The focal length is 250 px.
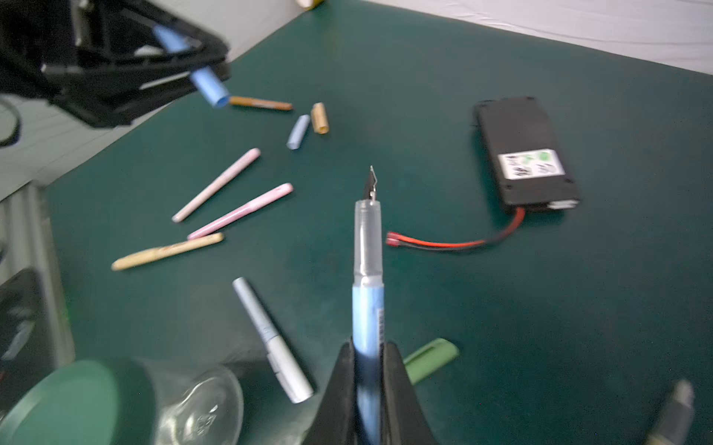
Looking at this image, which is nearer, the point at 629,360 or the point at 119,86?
the point at 119,86

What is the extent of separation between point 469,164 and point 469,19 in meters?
0.34

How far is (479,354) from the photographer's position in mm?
207

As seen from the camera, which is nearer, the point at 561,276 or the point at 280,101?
the point at 561,276

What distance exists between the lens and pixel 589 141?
28.9cm

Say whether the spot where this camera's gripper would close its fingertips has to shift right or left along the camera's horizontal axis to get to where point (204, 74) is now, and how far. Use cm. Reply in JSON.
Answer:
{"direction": "left", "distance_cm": 11.3}

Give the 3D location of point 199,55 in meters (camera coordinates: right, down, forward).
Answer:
(-0.115, -0.101, 0.169)

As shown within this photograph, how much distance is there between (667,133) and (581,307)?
229 millimetres

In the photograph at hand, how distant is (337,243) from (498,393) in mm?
188

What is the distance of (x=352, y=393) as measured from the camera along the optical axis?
69mm

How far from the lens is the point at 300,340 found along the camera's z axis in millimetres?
237

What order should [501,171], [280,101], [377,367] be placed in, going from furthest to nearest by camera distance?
[280,101], [501,171], [377,367]

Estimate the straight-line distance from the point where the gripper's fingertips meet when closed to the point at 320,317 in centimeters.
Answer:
16.3

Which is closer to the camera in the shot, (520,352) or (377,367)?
(377,367)

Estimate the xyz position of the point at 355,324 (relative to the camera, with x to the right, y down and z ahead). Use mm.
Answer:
(-5, 36, 88)

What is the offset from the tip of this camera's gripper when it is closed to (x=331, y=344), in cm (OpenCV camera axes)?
(-3.4, 6.2, 13.6)

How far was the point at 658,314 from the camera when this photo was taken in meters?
0.20

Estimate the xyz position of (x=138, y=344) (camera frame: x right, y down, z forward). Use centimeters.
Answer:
(-24.4, 12.9, 26.4)

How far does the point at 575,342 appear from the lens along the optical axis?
0.20 metres

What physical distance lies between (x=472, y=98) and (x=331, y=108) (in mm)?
211

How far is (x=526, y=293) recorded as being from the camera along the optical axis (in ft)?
0.73

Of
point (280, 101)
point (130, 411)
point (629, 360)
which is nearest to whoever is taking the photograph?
point (130, 411)

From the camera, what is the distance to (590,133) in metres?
0.29

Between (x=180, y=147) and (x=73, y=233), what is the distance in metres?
0.18

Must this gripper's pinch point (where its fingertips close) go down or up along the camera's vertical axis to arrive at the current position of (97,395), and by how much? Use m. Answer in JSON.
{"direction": "down", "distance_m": 0.041}

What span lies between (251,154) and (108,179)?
0.870 feet

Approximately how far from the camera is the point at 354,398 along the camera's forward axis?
7.5 centimetres
